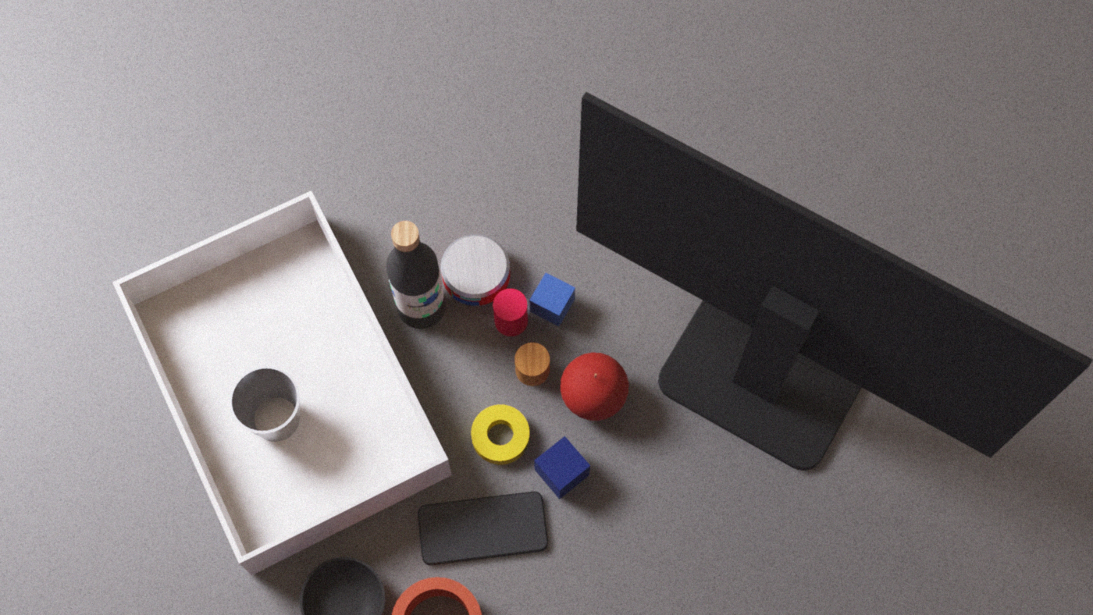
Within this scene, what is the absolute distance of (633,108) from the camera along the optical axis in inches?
77.82

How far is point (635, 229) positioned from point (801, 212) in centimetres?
28.7

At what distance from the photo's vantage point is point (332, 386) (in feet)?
6.048

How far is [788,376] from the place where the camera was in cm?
183.9

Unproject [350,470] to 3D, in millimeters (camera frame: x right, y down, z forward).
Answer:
(-233, 194, 1808)

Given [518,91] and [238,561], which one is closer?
[238,561]

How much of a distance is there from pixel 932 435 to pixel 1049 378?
1.323ft

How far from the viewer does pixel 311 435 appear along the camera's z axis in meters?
1.823

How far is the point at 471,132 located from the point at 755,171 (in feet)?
1.213

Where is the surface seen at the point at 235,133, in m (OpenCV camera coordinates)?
(-0.403, -0.225, 1.965)

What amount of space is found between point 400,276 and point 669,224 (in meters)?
0.327

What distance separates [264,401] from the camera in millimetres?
1833

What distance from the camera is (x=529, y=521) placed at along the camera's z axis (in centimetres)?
178.0

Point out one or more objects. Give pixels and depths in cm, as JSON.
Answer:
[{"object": "phone", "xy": [482, 528], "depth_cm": 177.7}, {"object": "bottle", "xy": [414, 278], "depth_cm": 172.9}]

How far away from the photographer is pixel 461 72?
199.5 centimetres

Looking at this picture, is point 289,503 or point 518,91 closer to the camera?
point 289,503

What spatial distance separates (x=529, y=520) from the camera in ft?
5.842

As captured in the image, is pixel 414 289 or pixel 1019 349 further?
pixel 414 289
